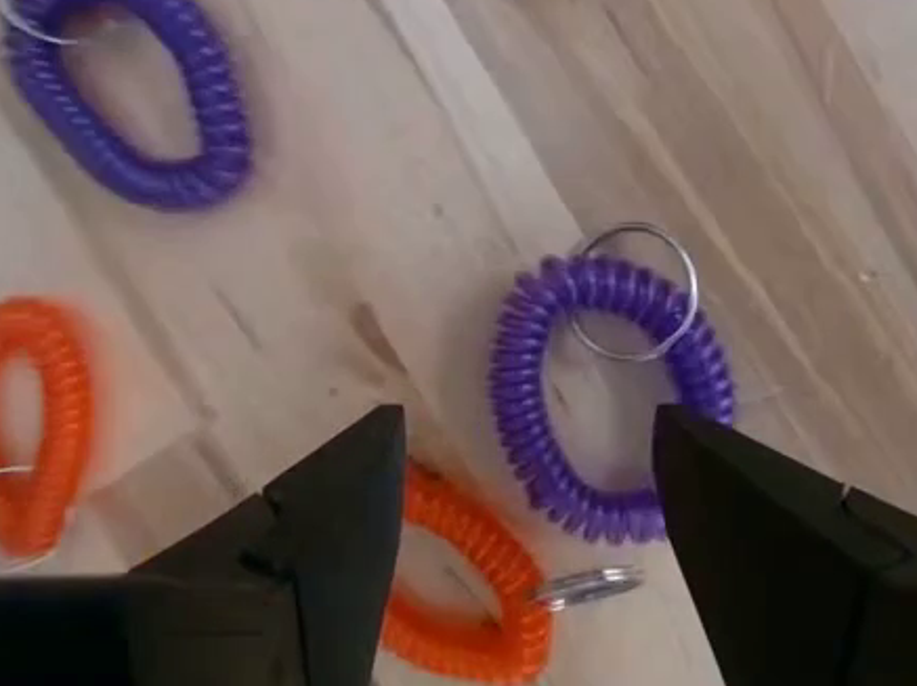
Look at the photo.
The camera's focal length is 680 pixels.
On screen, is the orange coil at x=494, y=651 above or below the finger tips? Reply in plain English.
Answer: In the photo, the orange coil at x=494, y=651 is below the finger tips.
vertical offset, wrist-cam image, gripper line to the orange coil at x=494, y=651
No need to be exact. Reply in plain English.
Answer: Measured in the wrist cam image, the orange coil at x=494, y=651's vertical distance from the end effector's aim line is 56 mm down.
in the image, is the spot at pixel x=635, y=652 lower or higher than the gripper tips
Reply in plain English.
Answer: In the image, the spot at pixel x=635, y=652 appears lower than the gripper tips.
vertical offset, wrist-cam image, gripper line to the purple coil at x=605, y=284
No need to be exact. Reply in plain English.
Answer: Measured in the wrist cam image, the purple coil at x=605, y=284's vertical distance from the end effector's aim line is 18 mm up.
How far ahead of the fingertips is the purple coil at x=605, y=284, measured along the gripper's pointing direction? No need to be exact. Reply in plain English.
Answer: Ignoring sideways offset, the purple coil at x=605, y=284 is ahead of the fingertips along the tool axis by 21 mm.
